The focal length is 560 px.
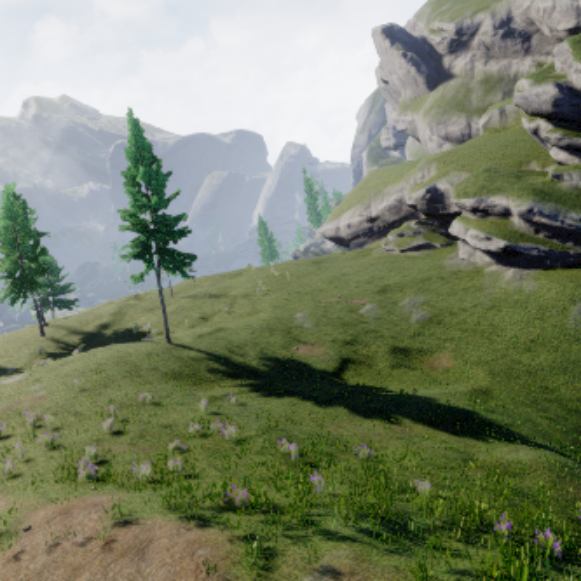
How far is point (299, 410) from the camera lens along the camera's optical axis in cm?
2783

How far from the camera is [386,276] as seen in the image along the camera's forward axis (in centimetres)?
4569

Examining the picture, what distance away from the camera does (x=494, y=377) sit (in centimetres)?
3214

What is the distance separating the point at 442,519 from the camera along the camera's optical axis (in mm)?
17628

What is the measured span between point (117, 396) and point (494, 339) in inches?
855

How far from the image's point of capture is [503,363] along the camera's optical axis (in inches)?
1306

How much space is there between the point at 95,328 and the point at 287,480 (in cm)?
3291

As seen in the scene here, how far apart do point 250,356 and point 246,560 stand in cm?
2206

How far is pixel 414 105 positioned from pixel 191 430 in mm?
65456

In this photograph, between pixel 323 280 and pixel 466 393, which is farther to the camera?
pixel 323 280

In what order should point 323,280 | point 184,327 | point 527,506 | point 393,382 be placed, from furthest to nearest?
point 323,280 → point 184,327 → point 393,382 → point 527,506

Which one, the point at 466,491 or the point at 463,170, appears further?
the point at 463,170

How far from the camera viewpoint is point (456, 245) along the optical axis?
51264mm

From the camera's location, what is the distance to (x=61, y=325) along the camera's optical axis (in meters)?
50.2

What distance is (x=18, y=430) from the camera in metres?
25.6

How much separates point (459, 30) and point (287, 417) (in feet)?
205

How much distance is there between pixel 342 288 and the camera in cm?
4522

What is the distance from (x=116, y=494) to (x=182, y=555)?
521 cm

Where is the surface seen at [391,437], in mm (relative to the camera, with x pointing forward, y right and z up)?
(24428, 3807, -5548)

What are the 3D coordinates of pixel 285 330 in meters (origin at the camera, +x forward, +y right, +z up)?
(38.69, -0.58, -2.39)

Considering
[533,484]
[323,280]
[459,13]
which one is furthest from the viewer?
[459,13]

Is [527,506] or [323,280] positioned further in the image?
[323,280]

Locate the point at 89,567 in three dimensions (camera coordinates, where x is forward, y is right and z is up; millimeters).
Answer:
(13966, -4804, -6350)
